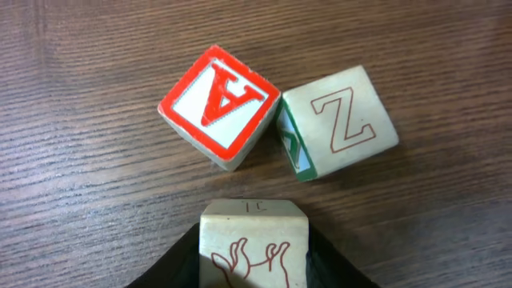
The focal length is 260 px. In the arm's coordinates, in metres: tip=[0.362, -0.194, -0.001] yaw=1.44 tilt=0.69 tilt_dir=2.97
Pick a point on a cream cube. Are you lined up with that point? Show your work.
Cream cube: at (254, 230)
Spot straight below the gripper: (255, 236)
Error right in the image ~ -0.001 m
Error up in the image ~ 0.004 m
Image right, in the arm's axes = (cos(yaw), sin(yaw)) = (cos(1.44), sin(1.44)) = (0.130, 0.991)
Image up, in the arm's axes = (-sin(yaw), cos(yaw)) = (-0.991, 0.130)
Move = error right * image right + error up * image up = -0.001 * (0.130, 0.991) + 0.004 * (-0.991, 0.130) = (-0.004, 0.000) m
Goal = tip + move = (0.362, -0.194) + (-0.004, 0.000) = (0.358, -0.194) m
Distance to move = sqrt((-0.004)**2 + 0.000**2) = 0.004 m
Lined up (within 0.02 m)? 0.004 < 0.02, so yes
